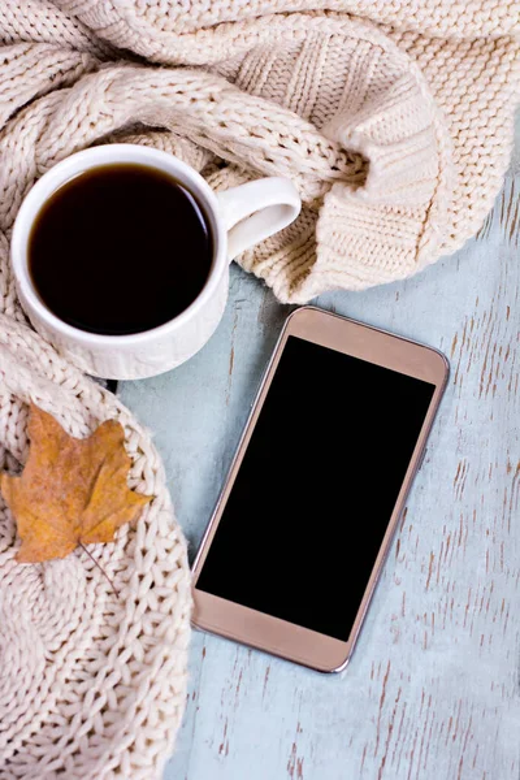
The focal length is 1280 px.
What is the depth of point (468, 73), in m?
0.564
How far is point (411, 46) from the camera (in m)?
0.566
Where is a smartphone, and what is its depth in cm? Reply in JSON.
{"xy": [317, 489], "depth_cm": 56.9}
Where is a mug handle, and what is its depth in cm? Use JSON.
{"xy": [258, 211], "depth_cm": 52.7}
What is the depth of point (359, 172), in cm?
54.9
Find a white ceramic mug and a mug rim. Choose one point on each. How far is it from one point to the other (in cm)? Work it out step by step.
White ceramic mug: pixel (204, 311), depth ≈ 50.6 cm
Mug rim: pixel (89, 164), depth ≈ 50.8 cm
Offset in the image plane ≈ 7.5 cm
Depth offset = 50.8 - 50.6 = 0.2 cm
Distance = √(offset in the image plane² + depth offset²) = √(7.5² + 0.2²) = 7.5 cm
